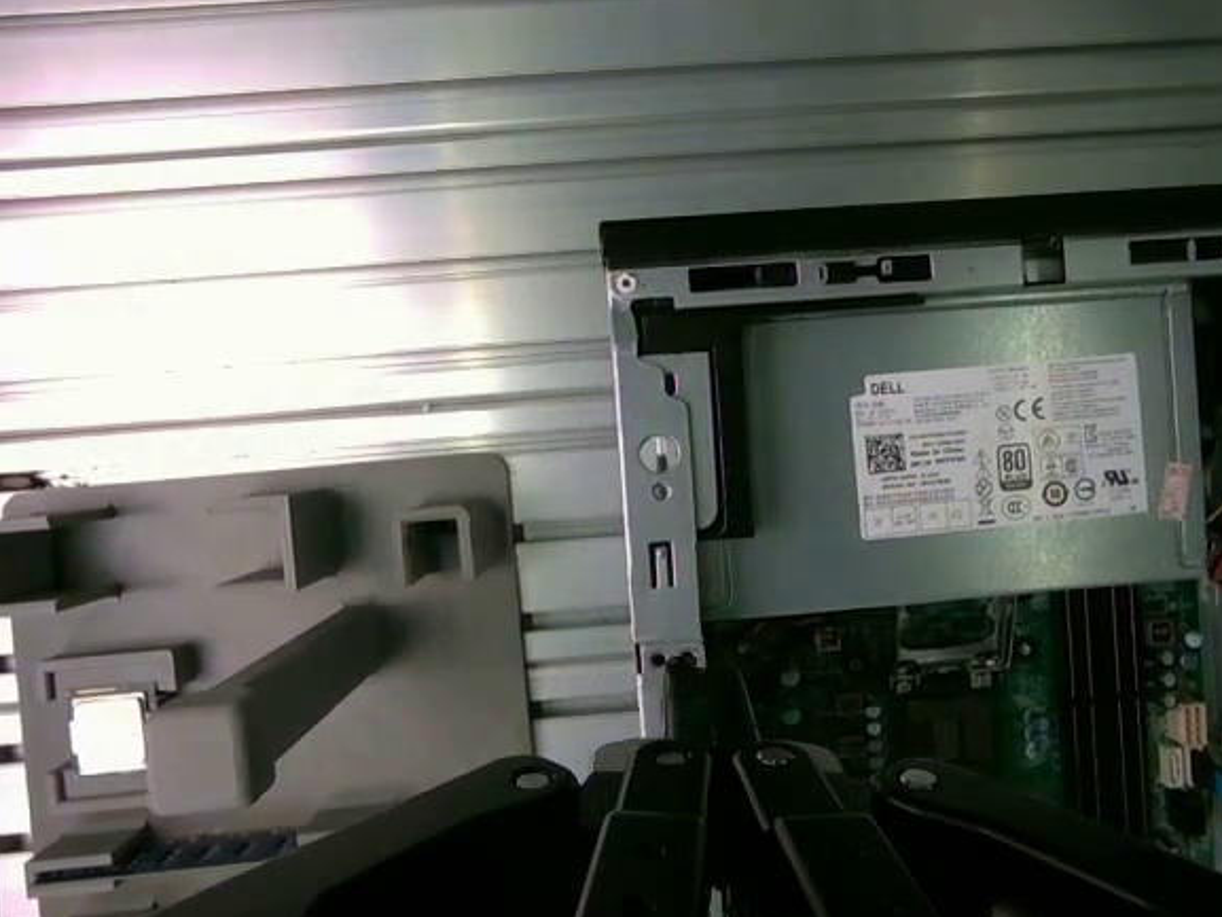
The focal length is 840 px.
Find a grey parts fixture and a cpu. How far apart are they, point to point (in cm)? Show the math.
Grey parts fixture: pixel (316, 549), depth ≈ 34.6 cm
Cpu: pixel (109, 733), depth ≈ 35.0 cm
Difference across the image ≈ 11.9 cm
Depth difference = 35.0 − 34.6 = 0.4 cm
Total distance = √(difference across the image² + depth difference²) = √(11.9² + 0.4²) = 11.9 cm
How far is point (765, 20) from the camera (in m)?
0.374
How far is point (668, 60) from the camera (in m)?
0.373
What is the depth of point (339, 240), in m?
0.370
